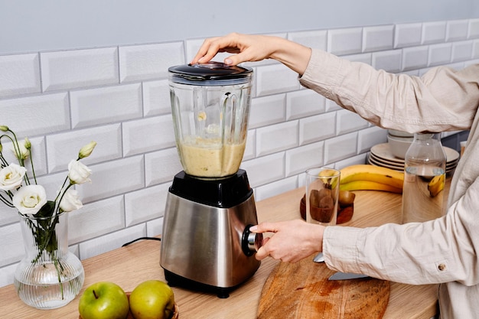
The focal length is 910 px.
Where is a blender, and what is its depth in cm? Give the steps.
Position in the image: (210, 181)
Endpoints: (208, 289), (210, 62)
Size in the image = sqrt((210 - 208)^2 + (289 - 62)^2) = 227 px
True size: about 39.5 cm
Distance from the camera = focal length * true size / size in the image = 910 * 39.5 / 227 = 158.3 cm
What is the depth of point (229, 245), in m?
1.547
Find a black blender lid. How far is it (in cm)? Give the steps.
Position in the image: (210, 74)
Endpoints: (170, 73), (250, 74)
Size in the image = sqrt((250 - 170)^2 + (74 - 73)^2) = 80 px
True size: about 13.6 cm
Distance from the camera = focal length * true size / size in the image = 910 * 13.6 / 80 = 154.7 cm
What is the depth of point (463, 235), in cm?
144.5
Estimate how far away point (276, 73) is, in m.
1.990
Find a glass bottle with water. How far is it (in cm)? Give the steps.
Position in the image: (424, 179)
Endpoints: (420, 221), (428, 133)
Size in the image = sqrt((428 - 420)^2 + (221 - 133)^2) = 88 px
True size: about 18.2 cm
Distance from the camera = focal length * true size / size in the image = 910 * 18.2 / 88 = 188.2 cm
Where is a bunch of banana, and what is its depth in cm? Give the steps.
Position in the image: (371, 178)
Endpoints: (340, 177), (403, 180)
Size in the image = sqrt((403 - 340)^2 + (180 - 177)^2) = 63 px
True size: about 14.7 cm
Distance from the camera = focal length * true size / size in the image = 910 * 14.7 / 63 = 212.3 cm
